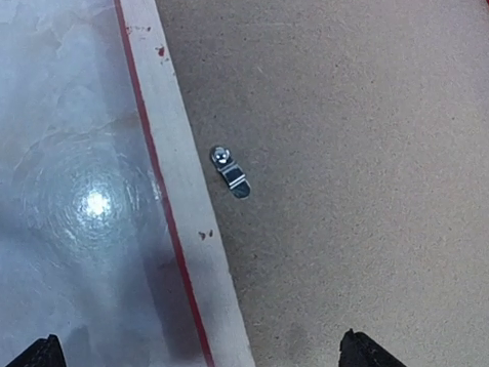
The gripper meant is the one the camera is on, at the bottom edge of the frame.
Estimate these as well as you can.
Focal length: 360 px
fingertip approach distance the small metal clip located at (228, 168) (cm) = 7.1
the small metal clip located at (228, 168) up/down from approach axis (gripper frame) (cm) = up 2.7
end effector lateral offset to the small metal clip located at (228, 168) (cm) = right 1.2
